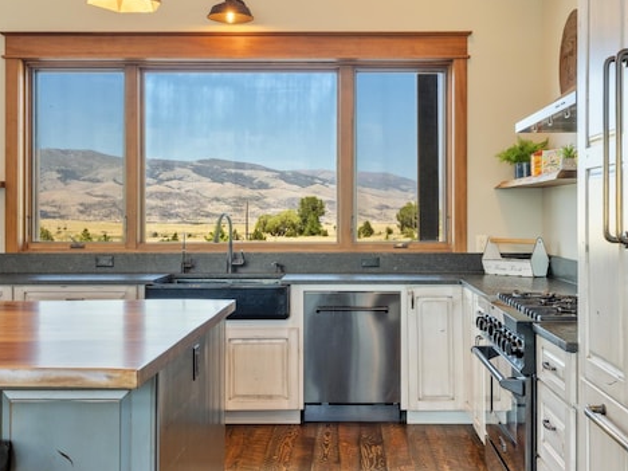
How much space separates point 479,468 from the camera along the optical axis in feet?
10.0

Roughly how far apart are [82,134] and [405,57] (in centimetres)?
237

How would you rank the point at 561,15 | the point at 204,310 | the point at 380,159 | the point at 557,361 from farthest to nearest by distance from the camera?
the point at 380,159 > the point at 561,15 > the point at 204,310 > the point at 557,361

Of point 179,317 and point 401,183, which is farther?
point 401,183

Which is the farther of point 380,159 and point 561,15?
point 380,159

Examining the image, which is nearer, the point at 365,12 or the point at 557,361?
the point at 557,361

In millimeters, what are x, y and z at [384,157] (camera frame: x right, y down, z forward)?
(506, -558, 4261)

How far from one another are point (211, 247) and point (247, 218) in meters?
0.33

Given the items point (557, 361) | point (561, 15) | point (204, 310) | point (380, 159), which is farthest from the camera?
point (380, 159)

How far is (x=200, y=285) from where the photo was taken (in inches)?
151

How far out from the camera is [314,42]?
410cm

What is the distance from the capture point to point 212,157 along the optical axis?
4368 millimetres

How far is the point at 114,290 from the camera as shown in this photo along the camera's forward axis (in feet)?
12.2

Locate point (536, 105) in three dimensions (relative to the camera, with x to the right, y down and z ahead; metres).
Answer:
(1.52, -0.89, 3.99)

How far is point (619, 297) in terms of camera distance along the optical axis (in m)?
1.43

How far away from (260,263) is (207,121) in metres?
1.10

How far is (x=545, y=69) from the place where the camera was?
13.0 feet

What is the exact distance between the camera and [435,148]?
4.22m

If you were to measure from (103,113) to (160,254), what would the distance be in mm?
1103

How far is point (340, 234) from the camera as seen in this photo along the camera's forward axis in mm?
4281

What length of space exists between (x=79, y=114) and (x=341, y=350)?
8.29ft

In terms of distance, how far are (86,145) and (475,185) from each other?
2.78m

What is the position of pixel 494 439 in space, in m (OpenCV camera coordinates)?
(0.83, 0.93, 2.75)
